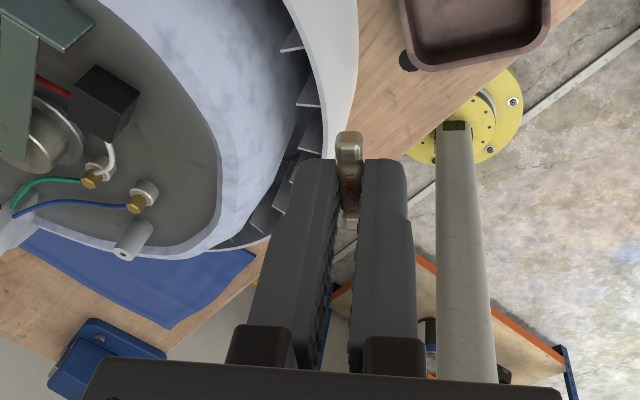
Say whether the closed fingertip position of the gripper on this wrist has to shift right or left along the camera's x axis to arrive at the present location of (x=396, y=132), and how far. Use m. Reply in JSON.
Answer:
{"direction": "right", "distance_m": 0.053}

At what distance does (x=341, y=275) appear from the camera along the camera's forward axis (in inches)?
73.94

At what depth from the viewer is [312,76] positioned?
0.763ft

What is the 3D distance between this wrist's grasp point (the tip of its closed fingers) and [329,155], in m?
0.11

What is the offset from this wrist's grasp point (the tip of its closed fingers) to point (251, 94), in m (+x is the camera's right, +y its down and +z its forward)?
(-0.038, -0.040, 0.070)

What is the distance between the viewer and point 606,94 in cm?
121.5

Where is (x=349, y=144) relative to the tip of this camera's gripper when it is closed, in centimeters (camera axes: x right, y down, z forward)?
(-0.2, -0.9, -1.4)

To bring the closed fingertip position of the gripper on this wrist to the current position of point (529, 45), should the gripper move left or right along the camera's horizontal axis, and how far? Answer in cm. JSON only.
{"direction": "right", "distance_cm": 12.1}

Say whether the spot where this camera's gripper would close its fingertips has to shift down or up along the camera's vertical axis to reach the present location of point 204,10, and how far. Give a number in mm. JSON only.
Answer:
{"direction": "up", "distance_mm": 66}

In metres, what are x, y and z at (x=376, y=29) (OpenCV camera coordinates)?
(0.040, -0.120, 0.330)

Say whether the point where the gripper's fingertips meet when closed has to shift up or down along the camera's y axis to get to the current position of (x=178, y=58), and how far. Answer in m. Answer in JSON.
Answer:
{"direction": "up", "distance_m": 0.047}

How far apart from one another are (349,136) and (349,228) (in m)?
0.03

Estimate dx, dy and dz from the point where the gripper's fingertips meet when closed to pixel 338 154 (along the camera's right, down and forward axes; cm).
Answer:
(-0.4, -0.6, -1.2)

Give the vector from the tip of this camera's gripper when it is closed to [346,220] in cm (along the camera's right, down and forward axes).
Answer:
(-0.1, 1.1, 0.4)

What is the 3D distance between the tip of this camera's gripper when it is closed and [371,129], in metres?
0.26

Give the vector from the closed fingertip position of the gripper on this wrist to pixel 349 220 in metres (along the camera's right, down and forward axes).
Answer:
(0.000, 0.011, 0.004)

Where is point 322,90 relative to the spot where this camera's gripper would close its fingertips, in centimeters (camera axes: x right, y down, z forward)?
(-0.8, -4.3, 7.4)

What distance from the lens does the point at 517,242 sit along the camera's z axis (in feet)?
5.24
